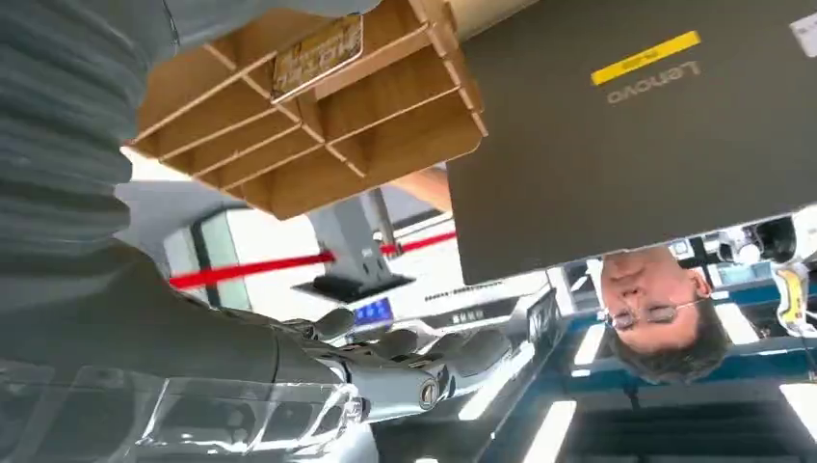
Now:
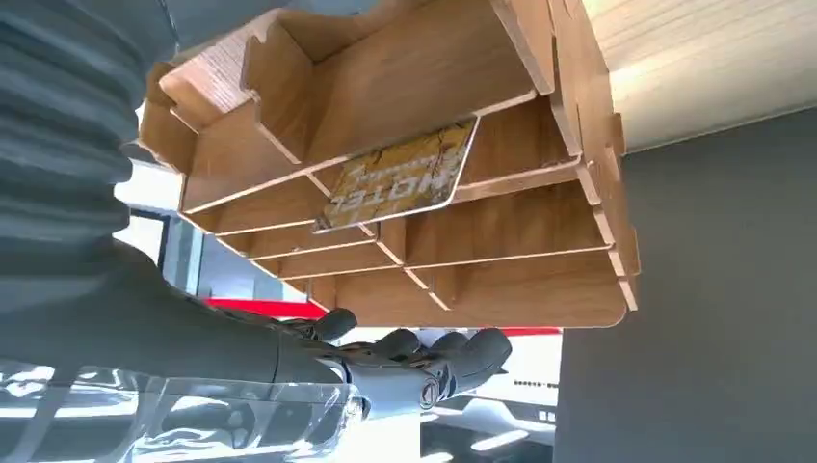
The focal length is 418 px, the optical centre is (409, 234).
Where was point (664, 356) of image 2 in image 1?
[513, 172]
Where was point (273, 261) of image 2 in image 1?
[212, 173]
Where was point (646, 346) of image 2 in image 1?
[502, 170]
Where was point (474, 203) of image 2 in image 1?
[364, 81]
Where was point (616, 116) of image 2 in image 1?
[446, 3]
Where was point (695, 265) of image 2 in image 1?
[521, 108]
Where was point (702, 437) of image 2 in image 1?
[541, 210]
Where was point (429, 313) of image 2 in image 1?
[349, 184]
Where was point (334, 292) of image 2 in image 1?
[268, 195]
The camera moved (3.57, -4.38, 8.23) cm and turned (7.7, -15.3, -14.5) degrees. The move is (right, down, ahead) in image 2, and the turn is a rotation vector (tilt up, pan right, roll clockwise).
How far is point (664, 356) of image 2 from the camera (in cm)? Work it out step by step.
In image 1: (513, 172)
Lens distortion: small
With the camera's turn undone = (513, 172) rotated by (-7.7, 15.3, 14.5) degrees = (648, 271)
Disparity in y = 271 - 356 = -85 px
Pixels from centre = 271 - 234 = 37 px
Depth = (focal length * move down - pixels from centre * move ahead) / disparity = (418 * (-4.38) - 37 * 8.23) / (-85) = (-1830.84 - 304.51) / (-85) = -2135.35 / (-85) = 25.1 cm
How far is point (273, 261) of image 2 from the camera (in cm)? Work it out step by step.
In image 1: (212, 173)
Lens distortion: small
With the camera's turn undone = (212, 173) rotated by (-7.7, 15.3, 14.5) degrees = (349, 202)
Disparity in x = 349 - 273 = 76 px
Pixels from centre = 349 - 409 = -60 px
Depth = (focal length * move right - pixels from centre * move ahead) / disparity = (418 * 3.57 - (-60) * 8.23) / 76 = (1492.26 - (-493.8)) / 76 = 1986.06 / 76 = 26.1 cm
